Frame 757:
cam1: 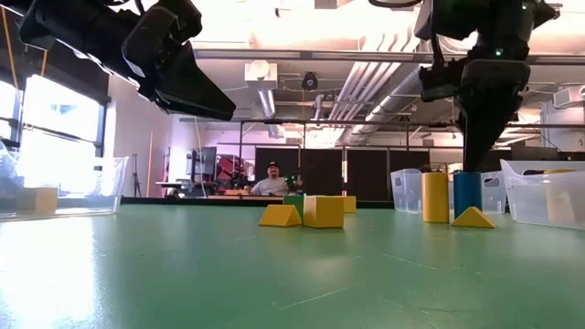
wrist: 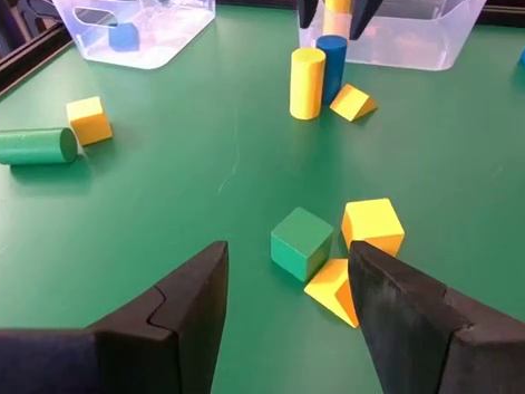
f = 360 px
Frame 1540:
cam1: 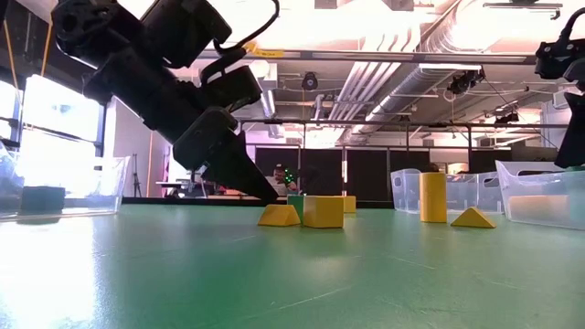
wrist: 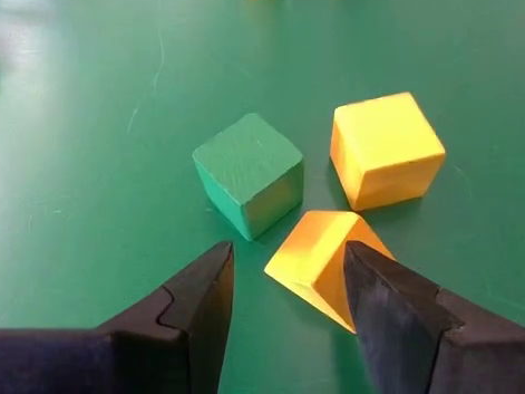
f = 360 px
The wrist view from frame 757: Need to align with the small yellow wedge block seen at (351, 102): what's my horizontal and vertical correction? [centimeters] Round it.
right 8 and up 2
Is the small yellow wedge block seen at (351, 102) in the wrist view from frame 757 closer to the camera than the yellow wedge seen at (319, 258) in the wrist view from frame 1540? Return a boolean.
False
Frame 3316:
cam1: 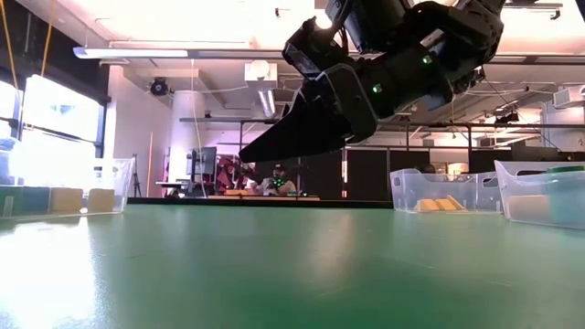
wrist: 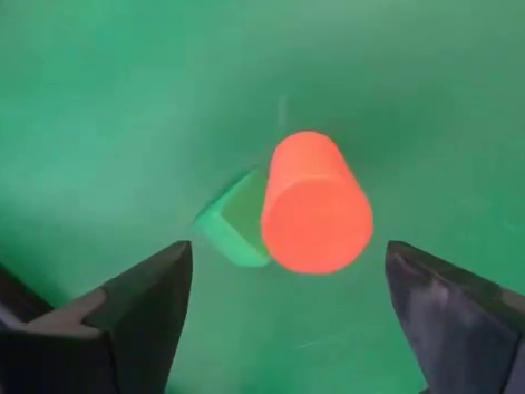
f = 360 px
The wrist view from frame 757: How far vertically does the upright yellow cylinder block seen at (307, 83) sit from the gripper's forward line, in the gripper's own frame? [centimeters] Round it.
up 4
